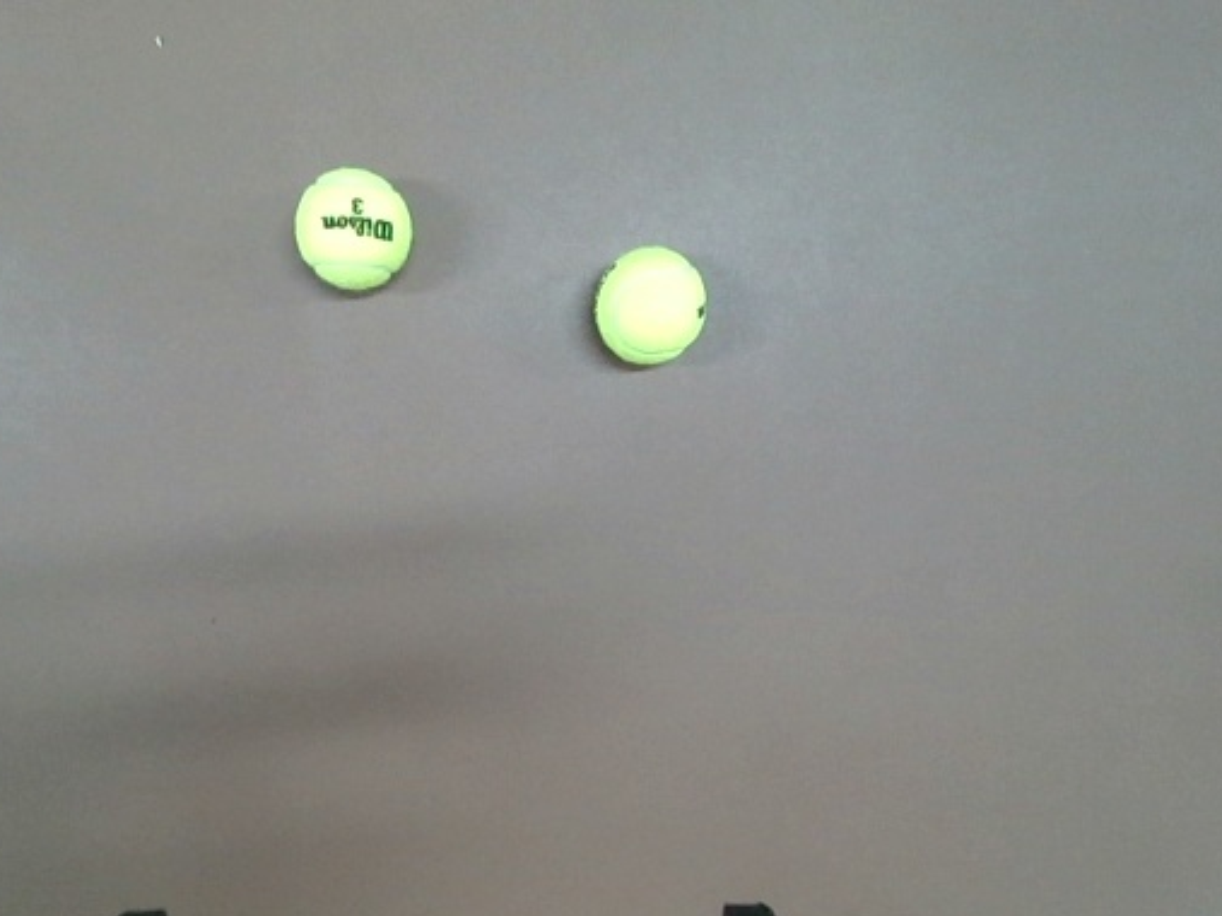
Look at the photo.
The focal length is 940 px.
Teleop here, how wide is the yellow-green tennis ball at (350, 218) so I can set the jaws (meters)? Approx. 0.066m.
